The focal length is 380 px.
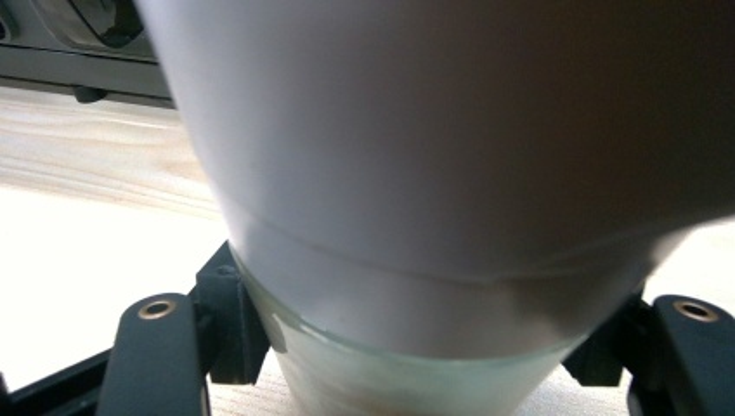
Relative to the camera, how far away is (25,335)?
4.82 inches

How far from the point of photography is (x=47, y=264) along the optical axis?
0.424 feet

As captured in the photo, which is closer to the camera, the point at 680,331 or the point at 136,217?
the point at 680,331

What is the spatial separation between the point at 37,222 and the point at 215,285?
0.132 m

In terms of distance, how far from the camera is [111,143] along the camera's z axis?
0.620ft

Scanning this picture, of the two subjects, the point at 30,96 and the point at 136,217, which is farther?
the point at 30,96

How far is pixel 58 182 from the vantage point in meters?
0.169

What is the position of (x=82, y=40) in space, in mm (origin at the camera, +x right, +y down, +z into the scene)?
(-131, -77, 172)

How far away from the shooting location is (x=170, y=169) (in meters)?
0.177

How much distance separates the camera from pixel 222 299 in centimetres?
7.1

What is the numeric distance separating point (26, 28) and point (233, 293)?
21.8 centimetres

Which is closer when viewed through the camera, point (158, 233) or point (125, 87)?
point (158, 233)

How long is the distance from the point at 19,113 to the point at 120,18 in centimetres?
9.6

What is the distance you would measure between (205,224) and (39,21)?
0.467ft

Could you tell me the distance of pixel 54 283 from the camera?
0.122 metres

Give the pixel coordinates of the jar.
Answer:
(434, 174)

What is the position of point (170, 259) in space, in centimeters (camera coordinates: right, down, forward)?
(-7.3, 1.9, 13.9)

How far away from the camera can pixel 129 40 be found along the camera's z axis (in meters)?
0.173
